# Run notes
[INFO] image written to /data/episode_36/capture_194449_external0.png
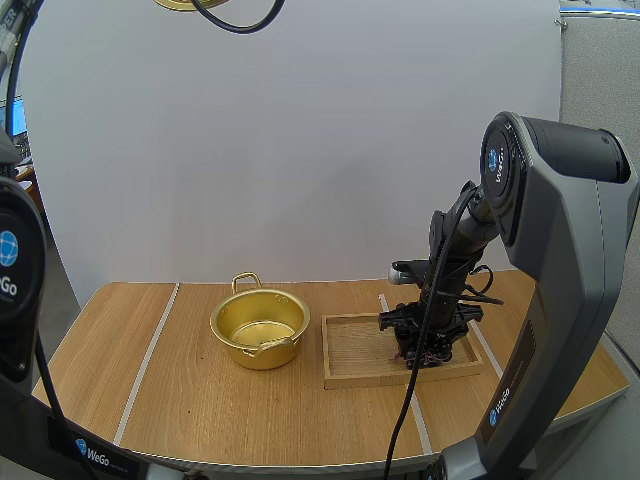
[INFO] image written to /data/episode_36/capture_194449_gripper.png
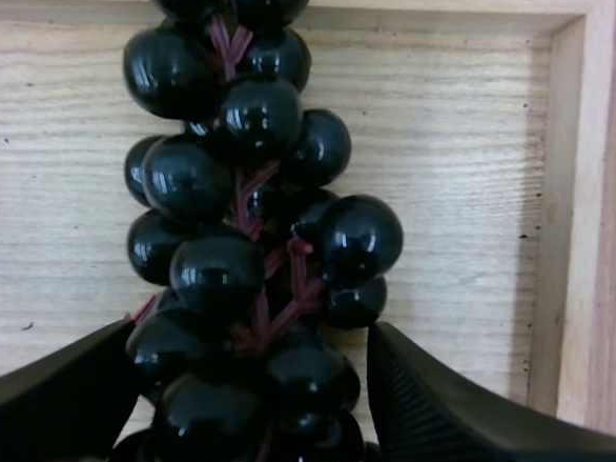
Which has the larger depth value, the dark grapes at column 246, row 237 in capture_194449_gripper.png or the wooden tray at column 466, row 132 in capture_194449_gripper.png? The wooden tray.
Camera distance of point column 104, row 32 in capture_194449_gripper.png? 4.8 inches.
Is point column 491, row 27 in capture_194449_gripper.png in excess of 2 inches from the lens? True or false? True.
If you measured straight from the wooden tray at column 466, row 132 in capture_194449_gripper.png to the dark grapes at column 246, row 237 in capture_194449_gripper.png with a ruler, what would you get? 3.1 inches.
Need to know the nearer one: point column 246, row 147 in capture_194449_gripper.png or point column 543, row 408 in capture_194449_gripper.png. Point column 246, row 147 in capture_194449_gripper.png.
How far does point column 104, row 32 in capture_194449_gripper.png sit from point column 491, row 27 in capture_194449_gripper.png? 4.6 inches.
